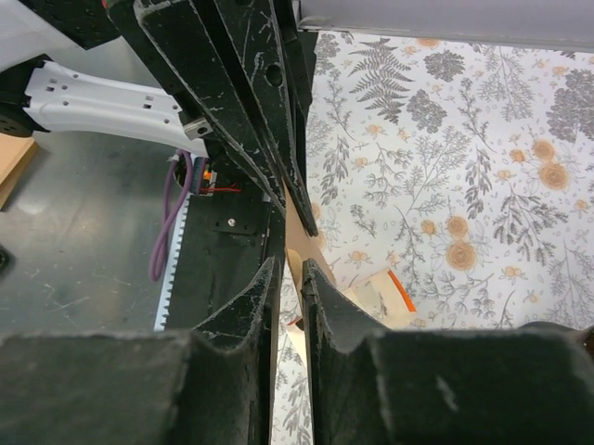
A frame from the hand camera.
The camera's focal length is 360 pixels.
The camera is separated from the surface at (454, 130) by 53.4 cm.
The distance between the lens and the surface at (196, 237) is 50.3 cm.
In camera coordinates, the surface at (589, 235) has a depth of 48.3 cm.
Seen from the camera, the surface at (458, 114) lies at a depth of 54.1 cm.
